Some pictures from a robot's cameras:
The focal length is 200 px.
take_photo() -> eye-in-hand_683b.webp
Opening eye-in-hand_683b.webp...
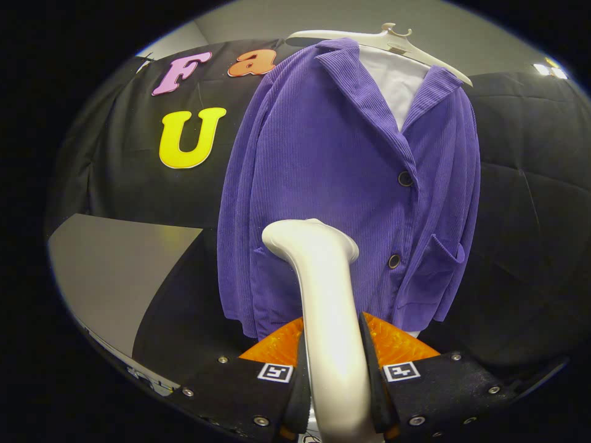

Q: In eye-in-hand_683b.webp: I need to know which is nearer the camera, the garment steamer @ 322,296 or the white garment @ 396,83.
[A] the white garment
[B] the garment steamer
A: [B]
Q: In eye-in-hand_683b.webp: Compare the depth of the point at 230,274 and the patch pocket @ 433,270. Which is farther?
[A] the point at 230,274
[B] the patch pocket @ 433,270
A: [A]
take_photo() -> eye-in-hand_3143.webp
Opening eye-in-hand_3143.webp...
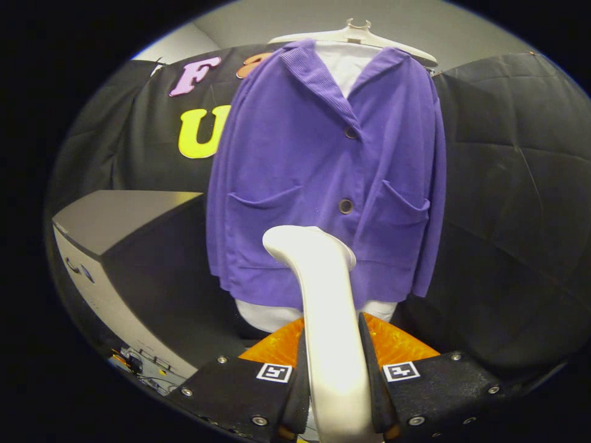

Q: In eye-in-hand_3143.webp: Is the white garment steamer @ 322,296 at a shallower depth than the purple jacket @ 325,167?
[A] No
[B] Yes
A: [B]
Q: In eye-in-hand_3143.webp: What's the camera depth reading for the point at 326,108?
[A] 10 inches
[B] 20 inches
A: [A]
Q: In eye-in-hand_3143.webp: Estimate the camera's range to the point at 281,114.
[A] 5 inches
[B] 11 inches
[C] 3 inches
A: [B]
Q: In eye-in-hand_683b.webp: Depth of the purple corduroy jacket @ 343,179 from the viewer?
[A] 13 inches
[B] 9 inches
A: [B]
